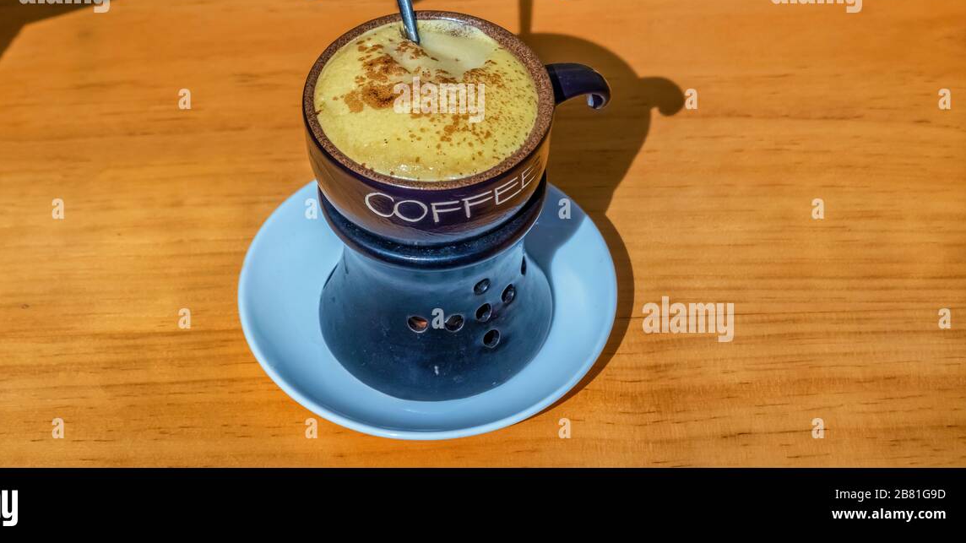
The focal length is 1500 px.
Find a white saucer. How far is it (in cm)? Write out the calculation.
Location: (376, 412)
Endpoints: (241, 320), (610, 327)
Size in the image = √((610 − 241)² + (327 − 320)²) = 369 px
Real size ≈ 13.6 cm
Distance = focal length × real size ÷ size in the image = 1500 × 13.6 ÷ 369 = 55.3 cm
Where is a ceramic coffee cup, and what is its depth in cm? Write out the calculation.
Location: (456, 195)
Endpoints: (330, 202), (610, 92)
Size in the image = √((610 − 330)² + (202 − 92)²) = 301 px
Real size ≈ 9.7 cm
Distance = focal length × real size ÷ size in the image = 1500 × 9.7 ÷ 301 = 48.3 cm
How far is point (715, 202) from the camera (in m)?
0.61
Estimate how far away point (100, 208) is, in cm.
61.1
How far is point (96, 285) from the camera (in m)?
0.59
